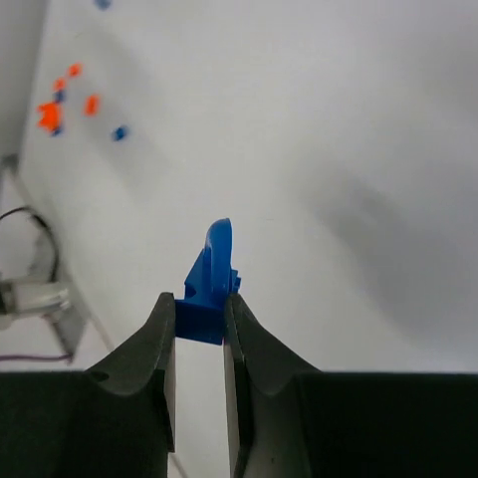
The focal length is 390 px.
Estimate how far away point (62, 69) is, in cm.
58.1
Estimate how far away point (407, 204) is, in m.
0.25
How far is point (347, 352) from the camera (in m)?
0.29
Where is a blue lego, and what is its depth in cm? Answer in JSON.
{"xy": [212, 279], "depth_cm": 14.8}
